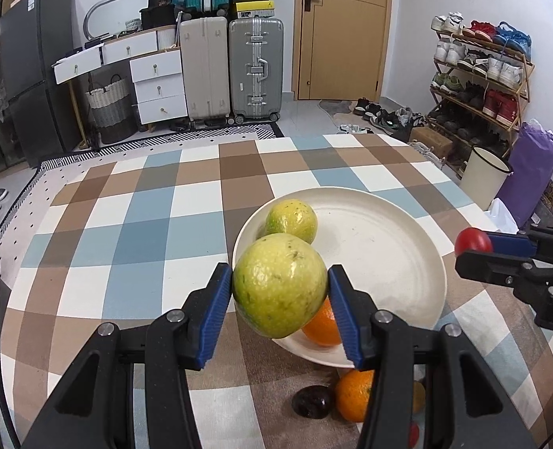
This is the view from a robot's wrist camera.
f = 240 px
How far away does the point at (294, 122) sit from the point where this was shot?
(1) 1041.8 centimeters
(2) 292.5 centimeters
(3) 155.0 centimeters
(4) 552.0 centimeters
(3)
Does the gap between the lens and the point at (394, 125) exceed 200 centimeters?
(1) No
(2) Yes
(1)
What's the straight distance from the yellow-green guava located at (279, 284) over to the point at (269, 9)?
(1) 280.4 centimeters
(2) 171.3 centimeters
(2)
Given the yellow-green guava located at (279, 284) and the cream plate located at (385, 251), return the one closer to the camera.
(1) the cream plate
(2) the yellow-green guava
(2)
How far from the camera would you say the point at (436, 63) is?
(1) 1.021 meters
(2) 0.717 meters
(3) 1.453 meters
(1)
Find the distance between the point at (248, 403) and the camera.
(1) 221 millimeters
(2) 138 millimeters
(2)
